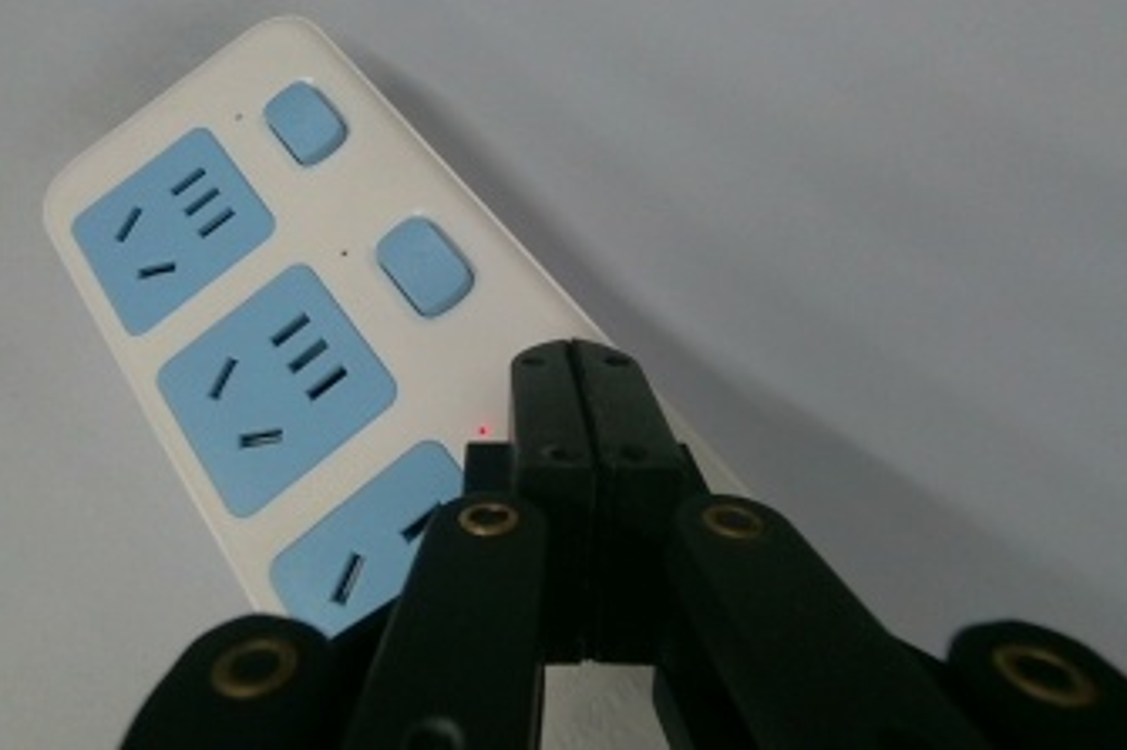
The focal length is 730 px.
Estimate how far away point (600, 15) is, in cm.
17.3
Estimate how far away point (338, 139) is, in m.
0.138
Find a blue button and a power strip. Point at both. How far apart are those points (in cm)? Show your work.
Blue button: pixel (428, 270), depth ~ 12.5 cm
Power strip: pixel (317, 297), depth ~ 12.8 cm
Difference across the image ~ 2.0 cm
Depth difference = 12.8 - 12.5 = 0.3 cm
Straight-line distance = sqrt(difference across the image**2 + depth difference**2) = sqrt(2.0**2 + 0.3**2) = 2.0 cm
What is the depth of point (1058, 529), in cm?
12.0
